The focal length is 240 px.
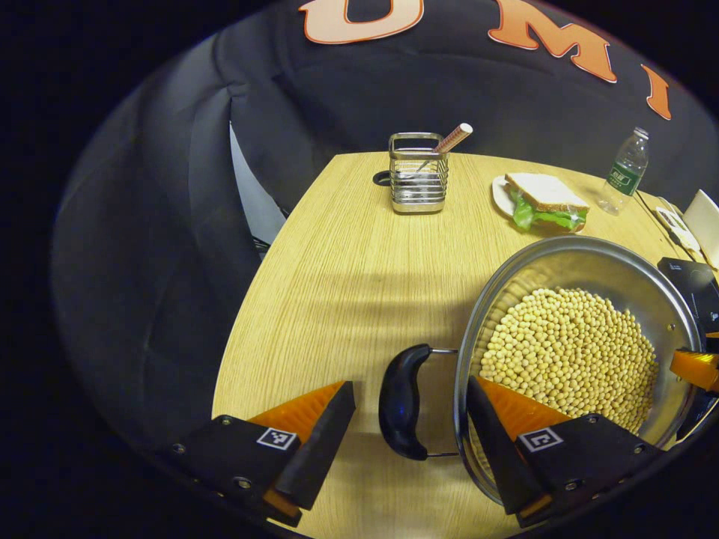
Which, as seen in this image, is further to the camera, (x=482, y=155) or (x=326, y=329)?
(x=482, y=155)

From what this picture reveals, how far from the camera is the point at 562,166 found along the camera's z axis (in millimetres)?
340

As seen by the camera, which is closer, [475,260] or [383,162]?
[475,260]

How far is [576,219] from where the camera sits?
0.681 feet

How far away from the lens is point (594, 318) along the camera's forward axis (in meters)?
0.14

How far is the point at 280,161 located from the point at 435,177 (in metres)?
0.42

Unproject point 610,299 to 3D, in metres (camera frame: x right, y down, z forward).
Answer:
(0.250, 0.034, 0.140)

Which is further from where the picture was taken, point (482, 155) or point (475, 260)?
point (482, 155)

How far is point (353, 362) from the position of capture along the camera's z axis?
0.20 meters

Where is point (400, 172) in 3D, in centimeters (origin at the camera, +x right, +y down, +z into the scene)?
(4.9, -14.5, 28.7)

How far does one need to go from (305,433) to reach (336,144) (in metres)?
0.59

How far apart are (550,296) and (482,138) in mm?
401

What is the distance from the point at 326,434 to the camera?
0.09 meters

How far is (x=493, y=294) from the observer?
0.442 feet

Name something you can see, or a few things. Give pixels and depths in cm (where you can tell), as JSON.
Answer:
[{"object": "wire utensil holder", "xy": [418, 174]}, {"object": "plate", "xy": [502, 198], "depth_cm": 29.8}, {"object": "wooden table", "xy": [347, 262], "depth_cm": 28.2}, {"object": "steel pot", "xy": [586, 266], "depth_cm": 14.5}]

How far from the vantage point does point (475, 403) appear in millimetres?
101

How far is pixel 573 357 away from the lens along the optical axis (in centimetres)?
12.8

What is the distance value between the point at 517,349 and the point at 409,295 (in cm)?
11.9
